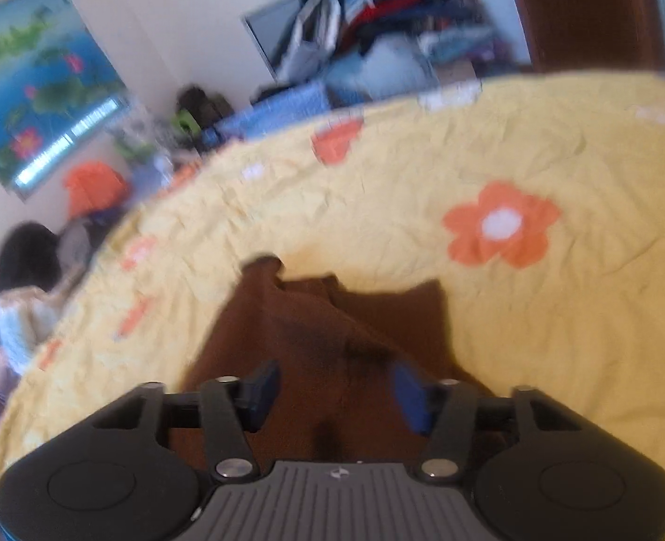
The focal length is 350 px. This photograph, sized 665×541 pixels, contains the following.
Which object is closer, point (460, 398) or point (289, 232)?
point (460, 398)

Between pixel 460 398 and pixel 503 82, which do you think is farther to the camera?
pixel 503 82

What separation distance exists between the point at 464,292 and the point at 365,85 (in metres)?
1.670

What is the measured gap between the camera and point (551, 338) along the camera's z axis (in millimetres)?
169

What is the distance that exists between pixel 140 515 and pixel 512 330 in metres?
0.201

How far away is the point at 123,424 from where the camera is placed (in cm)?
6.6

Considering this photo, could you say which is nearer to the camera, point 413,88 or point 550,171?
point 550,171

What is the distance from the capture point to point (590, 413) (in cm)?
13.0

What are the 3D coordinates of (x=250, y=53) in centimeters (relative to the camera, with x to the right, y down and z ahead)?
(-62.8, -164.9, 223.0)

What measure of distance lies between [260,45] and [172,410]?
270.5cm

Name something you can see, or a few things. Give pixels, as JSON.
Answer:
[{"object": "garment", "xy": [324, 327]}]

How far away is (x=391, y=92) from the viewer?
156.7 cm

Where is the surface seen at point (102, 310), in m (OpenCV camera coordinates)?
(-0.381, 0.062, 0.486)

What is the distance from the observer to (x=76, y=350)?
44.3 centimetres

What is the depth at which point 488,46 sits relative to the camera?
145.2 cm

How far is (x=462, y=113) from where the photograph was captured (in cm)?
40.0

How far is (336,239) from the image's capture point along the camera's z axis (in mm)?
327

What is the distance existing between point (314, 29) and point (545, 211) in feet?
5.515
